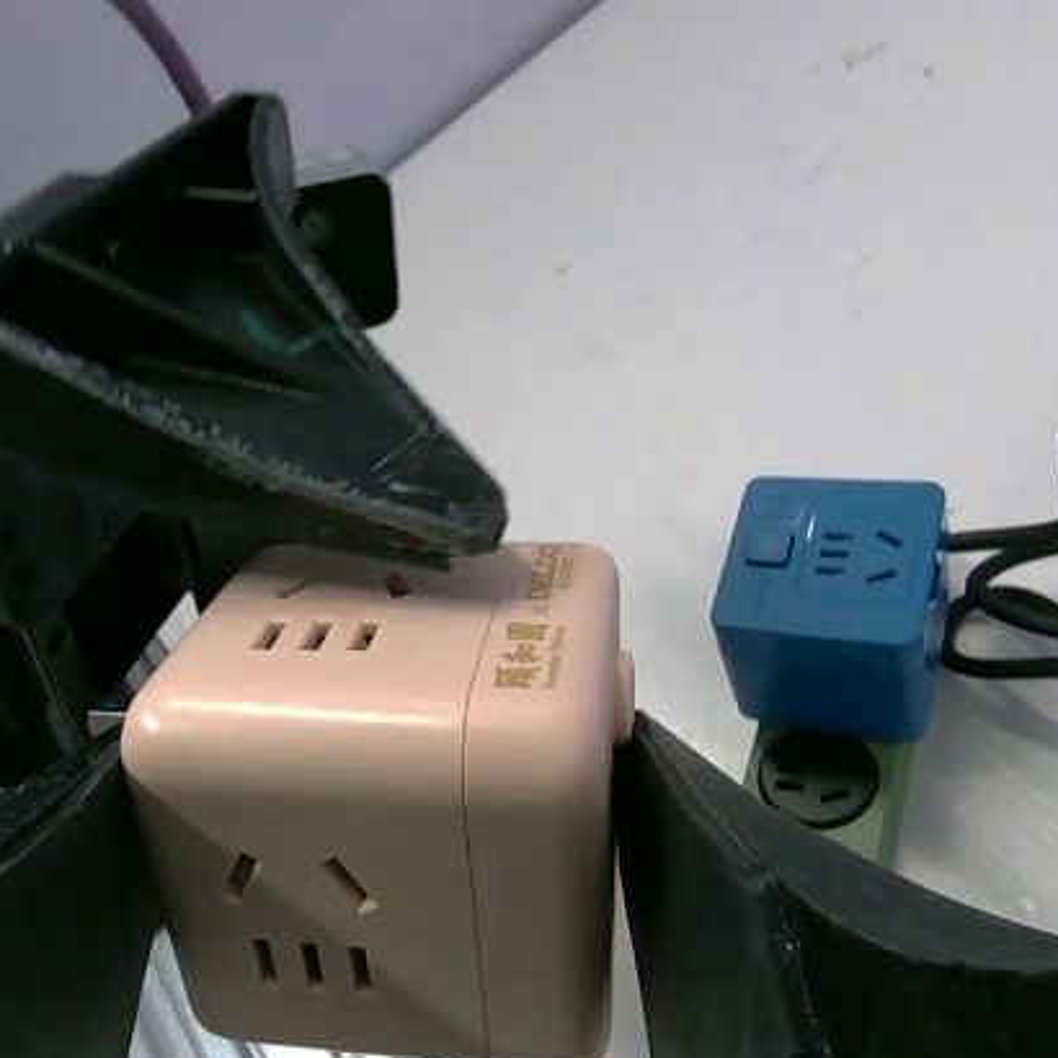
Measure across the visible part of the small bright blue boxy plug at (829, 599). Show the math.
Physical size: about 7.9 cm
Edges: (826, 727), (832, 480)
Size in the image = sqrt((832 - 826)^2 + (727 - 480)^2) = 247 px
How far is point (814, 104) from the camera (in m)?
0.58
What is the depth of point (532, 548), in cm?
14.5
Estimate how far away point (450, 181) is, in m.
0.70
